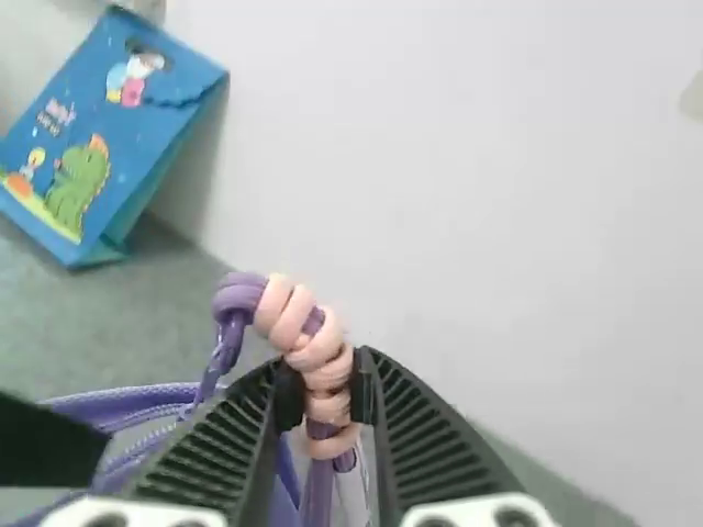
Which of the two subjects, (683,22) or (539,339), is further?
(539,339)

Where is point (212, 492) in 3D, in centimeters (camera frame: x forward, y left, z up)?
(8.0, 2.4, -3.7)

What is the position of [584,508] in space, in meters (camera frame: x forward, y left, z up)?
(0.456, -0.205, -0.225)

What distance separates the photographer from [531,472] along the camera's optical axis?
47.5 cm

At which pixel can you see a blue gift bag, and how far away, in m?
(93, 144), 0.551 m

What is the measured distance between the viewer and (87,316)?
476 mm

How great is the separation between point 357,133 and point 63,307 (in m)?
0.331

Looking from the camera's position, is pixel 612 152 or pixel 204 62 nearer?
pixel 612 152

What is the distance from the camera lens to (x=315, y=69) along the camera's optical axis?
0.497 metres

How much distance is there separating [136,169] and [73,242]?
0.332 ft

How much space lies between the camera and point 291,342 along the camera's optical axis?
4.38 inches

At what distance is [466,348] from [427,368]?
51mm

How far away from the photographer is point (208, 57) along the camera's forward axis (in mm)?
551

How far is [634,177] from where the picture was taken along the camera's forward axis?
15.32 inches

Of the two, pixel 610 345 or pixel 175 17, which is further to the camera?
pixel 175 17

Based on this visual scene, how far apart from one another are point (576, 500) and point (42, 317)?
52.2cm

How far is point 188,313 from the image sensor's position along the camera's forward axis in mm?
521

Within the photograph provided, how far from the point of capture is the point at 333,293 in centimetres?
55.6
